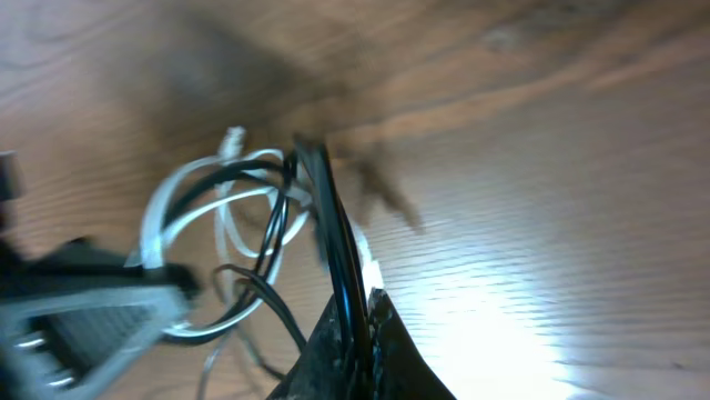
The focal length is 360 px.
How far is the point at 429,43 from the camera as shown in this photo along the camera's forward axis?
0.751ft

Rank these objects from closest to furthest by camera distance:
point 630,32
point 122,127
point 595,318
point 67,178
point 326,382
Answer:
point 326,382
point 630,32
point 595,318
point 122,127
point 67,178

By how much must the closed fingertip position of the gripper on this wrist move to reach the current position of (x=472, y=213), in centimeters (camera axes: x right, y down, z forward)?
(7.9, -2.5, 14.0)

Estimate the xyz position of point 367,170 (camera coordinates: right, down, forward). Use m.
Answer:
(0.012, -0.020, 0.261)

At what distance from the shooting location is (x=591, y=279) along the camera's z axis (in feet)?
0.692

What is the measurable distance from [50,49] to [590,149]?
0.534 metres

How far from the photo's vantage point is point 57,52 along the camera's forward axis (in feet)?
1.303

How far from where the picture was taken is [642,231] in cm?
19.7

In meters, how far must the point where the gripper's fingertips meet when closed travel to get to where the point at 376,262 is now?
0.176

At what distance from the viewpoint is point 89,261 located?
0.566ft

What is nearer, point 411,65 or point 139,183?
point 411,65

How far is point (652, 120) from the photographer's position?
0.614 ft

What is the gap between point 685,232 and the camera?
18.9cm

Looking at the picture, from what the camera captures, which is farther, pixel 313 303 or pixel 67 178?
pixel 67 178

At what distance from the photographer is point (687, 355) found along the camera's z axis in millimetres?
197

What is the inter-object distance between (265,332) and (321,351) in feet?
0.949

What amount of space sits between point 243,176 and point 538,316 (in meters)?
0.246

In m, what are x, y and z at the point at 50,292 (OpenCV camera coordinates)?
(-0.124, 0.039, 0.147)

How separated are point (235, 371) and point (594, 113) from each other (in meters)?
0.368

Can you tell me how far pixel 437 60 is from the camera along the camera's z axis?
0.228m

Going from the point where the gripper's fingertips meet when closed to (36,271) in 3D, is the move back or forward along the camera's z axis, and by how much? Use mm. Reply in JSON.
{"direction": "forward", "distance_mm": 69}

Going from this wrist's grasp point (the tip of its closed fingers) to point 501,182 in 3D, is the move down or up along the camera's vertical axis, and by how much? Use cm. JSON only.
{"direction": "up", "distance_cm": 4.5}

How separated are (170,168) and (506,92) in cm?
30.3

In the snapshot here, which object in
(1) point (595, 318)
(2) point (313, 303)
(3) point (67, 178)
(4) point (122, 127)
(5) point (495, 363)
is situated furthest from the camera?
(3) point (67, 178)

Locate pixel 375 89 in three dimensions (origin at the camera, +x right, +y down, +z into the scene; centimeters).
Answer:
(1.6, -7.5, 24.9)

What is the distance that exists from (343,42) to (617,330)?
251 mm

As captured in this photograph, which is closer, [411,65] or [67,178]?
[411,65]
